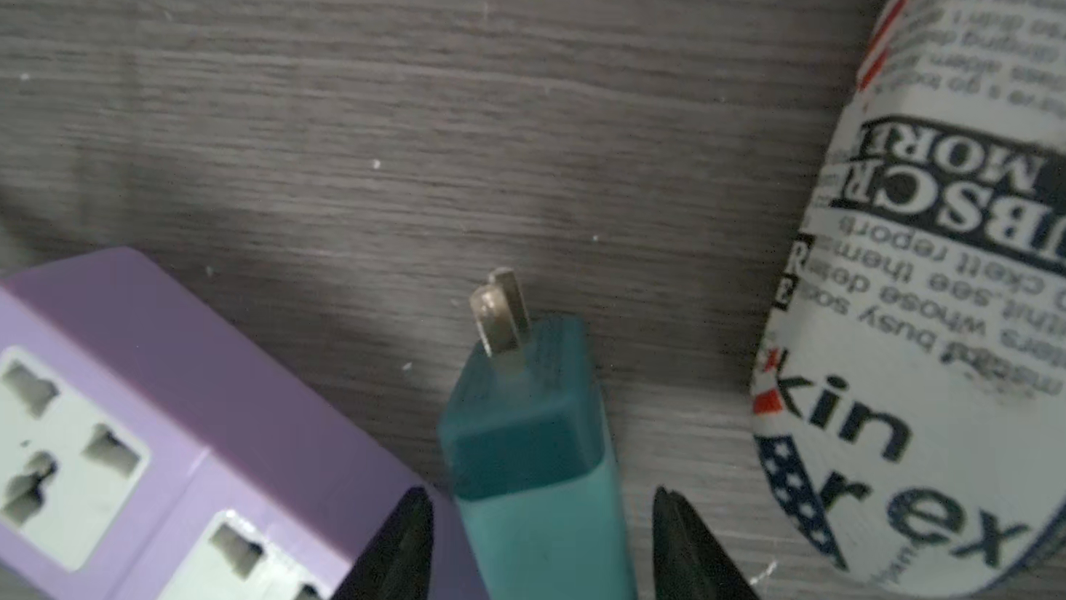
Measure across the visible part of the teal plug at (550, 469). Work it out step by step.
True size ≈ 2.6 cm
Edges: (453, 491), (613, 455)
Apparent size = √((613 - 453)² + (491 - 455)²) = 164 px
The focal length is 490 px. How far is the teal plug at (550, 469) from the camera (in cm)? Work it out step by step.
Depth = focal length × true size / apparent size = 490 × 2.6 / 164 = 7.8 cm
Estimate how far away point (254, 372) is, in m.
0.112
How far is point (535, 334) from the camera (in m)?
0.109
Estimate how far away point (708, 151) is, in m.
0.108
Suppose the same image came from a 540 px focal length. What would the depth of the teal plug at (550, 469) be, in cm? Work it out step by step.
Depth = focal length × true size / apparent size = 540 × 2.6 / 164 = 8.6 cm
